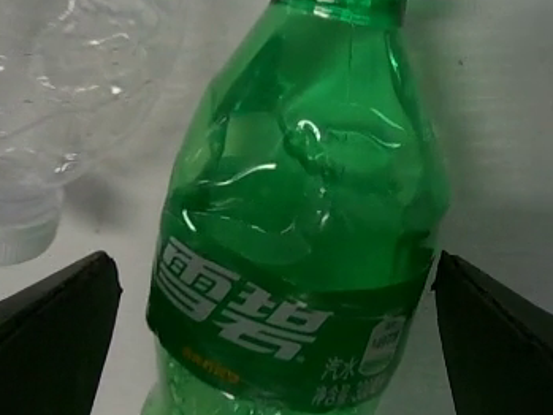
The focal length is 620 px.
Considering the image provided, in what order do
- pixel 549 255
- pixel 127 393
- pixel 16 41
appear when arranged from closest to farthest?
1. pixel 549 255
2. pixel 16 41
3. pixel 127 393

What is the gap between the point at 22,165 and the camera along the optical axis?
183mm

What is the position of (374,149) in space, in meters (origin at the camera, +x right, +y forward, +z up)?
(0.018, 0.114, 0.011)

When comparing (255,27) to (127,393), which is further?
(127,393)

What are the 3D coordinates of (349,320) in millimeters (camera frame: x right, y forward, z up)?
(14, 116, -21)

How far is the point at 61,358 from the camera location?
12.0cm

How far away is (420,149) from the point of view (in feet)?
0.398

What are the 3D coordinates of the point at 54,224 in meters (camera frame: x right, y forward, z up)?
(-0.058, 0.165, -0.004)

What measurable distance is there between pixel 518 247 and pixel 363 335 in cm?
5.7

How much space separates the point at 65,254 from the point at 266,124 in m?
0.121

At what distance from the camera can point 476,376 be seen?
4.67 inches

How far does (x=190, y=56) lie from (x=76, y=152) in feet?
0.166

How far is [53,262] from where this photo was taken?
0.696 ft

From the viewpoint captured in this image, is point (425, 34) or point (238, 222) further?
point (425, 34)

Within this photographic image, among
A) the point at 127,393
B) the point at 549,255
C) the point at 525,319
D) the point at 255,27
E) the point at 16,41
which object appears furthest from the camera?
the point at 127,393

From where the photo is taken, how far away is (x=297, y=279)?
113mm

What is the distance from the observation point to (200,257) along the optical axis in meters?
0.116

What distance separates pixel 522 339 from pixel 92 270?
0.294 feet

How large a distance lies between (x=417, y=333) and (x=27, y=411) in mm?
105

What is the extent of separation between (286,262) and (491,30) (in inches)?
2.85

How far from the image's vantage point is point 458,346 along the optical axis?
0.131m

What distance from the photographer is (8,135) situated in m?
0.193
